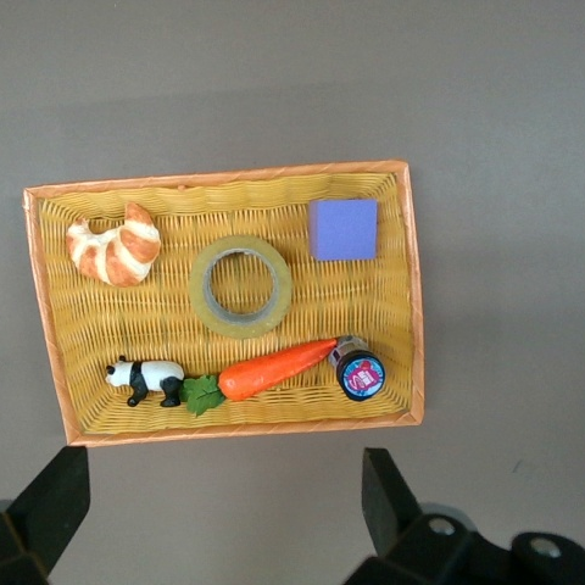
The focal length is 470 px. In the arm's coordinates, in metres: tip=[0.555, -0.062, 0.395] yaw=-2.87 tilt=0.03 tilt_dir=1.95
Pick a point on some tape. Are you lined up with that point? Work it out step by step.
Tape: pixel (235, 326)
Spot straight below the gripper: (245, 310)
Gap right in the image ~ -0.009 m
Gap up in the image ~ -0.009 m
Image right, in the arm's axes = (cos(yaw), sin(yaw)) = (cos(-2.87), sin(-2.87)) = (-0.963, -0.268)
Image up, in the arm's axes = (-sin(yaw), cos(yaw)) = (0.268, -0.963)
Move = gap right * image right + gap up * image up = -0.009 * (-0.963, -0.268) + (-0.009) * (0.268, -0.963) = (0.006, 0.011) m
Goal = tip + move = (0.555, -0.062) + (0.006, 0.011) = (0.561, -0.051) m
Distance to move = sqrt(0.006**2 + 0.011**2) = 0.013 m
Lined up (within 0.02 m)? 0.013 < 0.02, so yes
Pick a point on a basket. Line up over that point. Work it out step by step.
Basket: pixel (95, 322)
Spot straight below the gripper: (245, 310)
Gap right in the image ~ -0.175 m
Gap up in the image ~ -0.010 m
Image right, in the arm's axes = (cos(yaw), sin(yaw)) = (cos(-2.87), sin(-2.87)) = (-0.963, -0.268)
Image up, in the arm's axes = (-sin(yaw), cos(yaw)) = (0.268, -0.963)
Move = gap right * image right + gap up * image up = -0.175 * (-0.963, -0.268) + (-0.010) * (0.268, -0.963) = (0.166, 0.057) m
Goal = tip + move = (0.555, -0.062) + (0.166, 0.057) = (0.721, -0.005) m
Distance to move = sqrt(0.166**2 + 0.057**2) = 0.176 m
Already lined up (within 0.02 m)? 0.176 >= 0.02, so no
